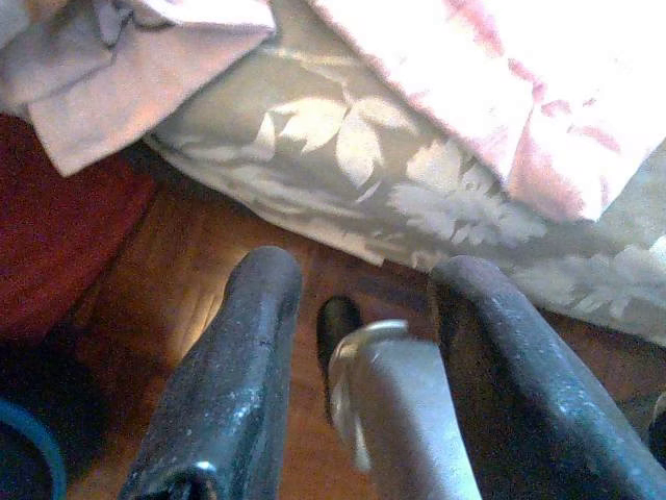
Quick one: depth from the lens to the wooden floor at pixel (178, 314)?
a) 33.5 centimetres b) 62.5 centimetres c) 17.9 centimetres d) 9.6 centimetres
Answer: b) 62.5 centimetres
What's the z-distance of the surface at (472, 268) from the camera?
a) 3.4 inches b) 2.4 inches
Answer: a) 3.4 inches
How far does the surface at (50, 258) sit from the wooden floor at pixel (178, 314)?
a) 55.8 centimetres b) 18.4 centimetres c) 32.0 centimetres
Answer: b) 18.4 centimetres
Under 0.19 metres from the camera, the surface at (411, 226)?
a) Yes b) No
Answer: b) No
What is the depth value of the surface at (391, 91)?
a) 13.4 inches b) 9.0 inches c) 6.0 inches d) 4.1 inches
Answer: b) 9.0 inches
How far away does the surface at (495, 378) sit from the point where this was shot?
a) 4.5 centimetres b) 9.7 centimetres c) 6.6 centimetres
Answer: c) 6.6 centimetres
